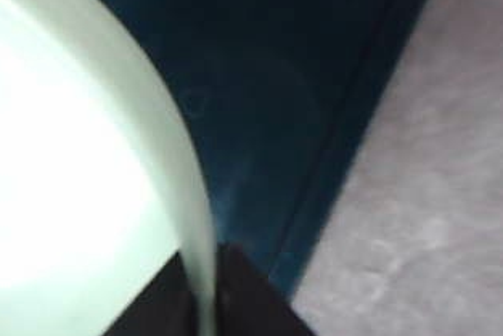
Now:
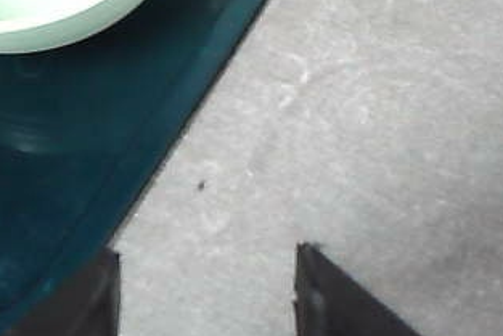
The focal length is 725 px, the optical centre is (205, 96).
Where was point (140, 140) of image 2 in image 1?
out of view
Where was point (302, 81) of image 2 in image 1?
[393, 270]
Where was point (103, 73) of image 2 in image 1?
hidden
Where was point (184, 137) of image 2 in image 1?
hidden
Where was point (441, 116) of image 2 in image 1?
out of view
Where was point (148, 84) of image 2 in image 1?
hidden
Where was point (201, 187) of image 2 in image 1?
out of view
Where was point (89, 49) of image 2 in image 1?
hidden
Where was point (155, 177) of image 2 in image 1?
out of view
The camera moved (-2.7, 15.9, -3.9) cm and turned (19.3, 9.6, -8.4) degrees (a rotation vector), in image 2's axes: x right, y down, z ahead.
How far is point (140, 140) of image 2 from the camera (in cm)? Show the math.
Match in image 1: out of view, so can't triangulate
Depth by eye ≈ 25.9 cm
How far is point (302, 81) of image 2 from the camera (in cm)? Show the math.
Match in image 1: (393, 270)
Lens distortion: small
Corrected for the turn = (393, 270) rotated by (-19.3, -9.6, 8.4) degrees = (236, 575)
Shift in y = 575 - 81 = 494 px
Pixels from centre = 575 - 96 = 479 px
Depth = (focal length × move down - pixels from centre × move ahead) / shift = (725 × 15.9 - 479 × (-3.9)) / 494 = (11527.5 - (-1868.1)) / 494 = 13395.6 / 494 = 27.1 cm
